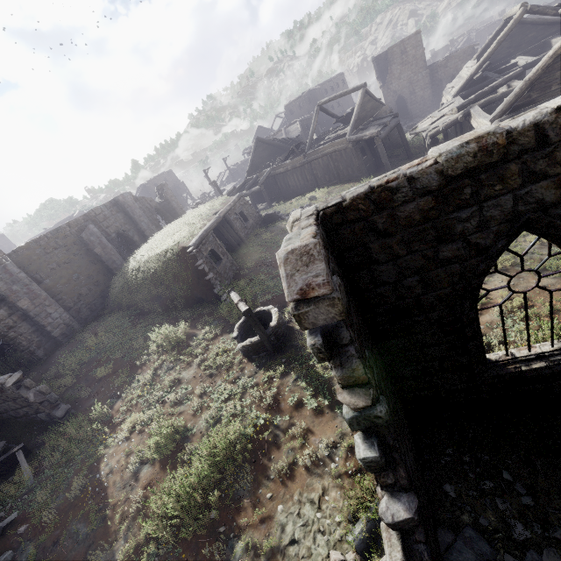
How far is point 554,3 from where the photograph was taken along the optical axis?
143 feet

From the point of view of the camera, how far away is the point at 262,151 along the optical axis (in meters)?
34.5

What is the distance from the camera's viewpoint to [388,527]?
3.44 meters

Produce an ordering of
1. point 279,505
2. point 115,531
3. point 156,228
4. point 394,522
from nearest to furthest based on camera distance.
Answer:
point 394,522, point 279,505, point 115,531, point 156,228

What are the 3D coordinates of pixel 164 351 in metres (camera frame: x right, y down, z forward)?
(-4.78, 2.91, 11.55)

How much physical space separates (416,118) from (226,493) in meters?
48.9

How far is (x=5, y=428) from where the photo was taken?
10289 millimetres

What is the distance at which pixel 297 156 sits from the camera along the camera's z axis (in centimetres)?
2711

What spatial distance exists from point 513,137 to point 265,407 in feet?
25.3

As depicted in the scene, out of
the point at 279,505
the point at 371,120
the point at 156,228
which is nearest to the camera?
the point at 279,505

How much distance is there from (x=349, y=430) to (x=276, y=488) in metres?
2.07

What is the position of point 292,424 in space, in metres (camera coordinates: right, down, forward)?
(0.31, 3.79, 7.37)

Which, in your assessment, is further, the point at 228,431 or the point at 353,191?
the point at 228,431

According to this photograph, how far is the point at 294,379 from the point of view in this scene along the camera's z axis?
849cm

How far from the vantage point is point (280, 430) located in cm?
732

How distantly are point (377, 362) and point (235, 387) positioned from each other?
569cm

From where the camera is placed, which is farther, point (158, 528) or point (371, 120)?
point (371, 120)

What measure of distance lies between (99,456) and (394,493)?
27.3 feet

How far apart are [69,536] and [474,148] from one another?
35.5 feet

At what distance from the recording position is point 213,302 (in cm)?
1335

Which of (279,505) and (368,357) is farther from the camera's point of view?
(279,505)

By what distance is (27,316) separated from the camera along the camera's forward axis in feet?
43.7

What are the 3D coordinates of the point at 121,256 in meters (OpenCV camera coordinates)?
(-10.95, -1.66, 19.31)
